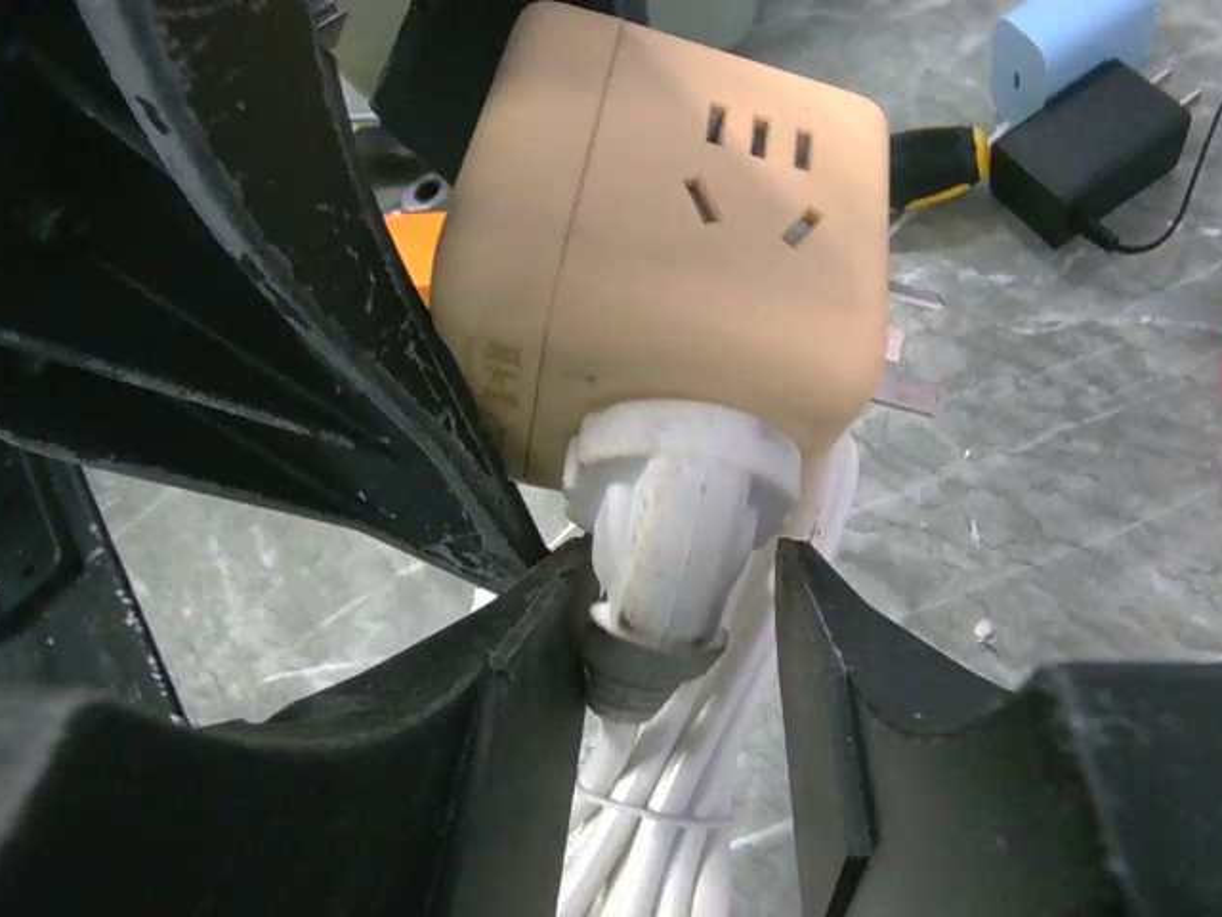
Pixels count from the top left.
Question: The black adapter is where the tan socket has to end up. Which way does it move, left or right?
a. right
b. left
Answer: a

Question: Is the black adapter under 2 cm wide?
a. Yes
b. No
Answer: b

Question: The black adapter doesn't move, so does the tan socket have to travel farther from the camera or closer to the camera to get to it?
a. closer
b. farther
Answer: b

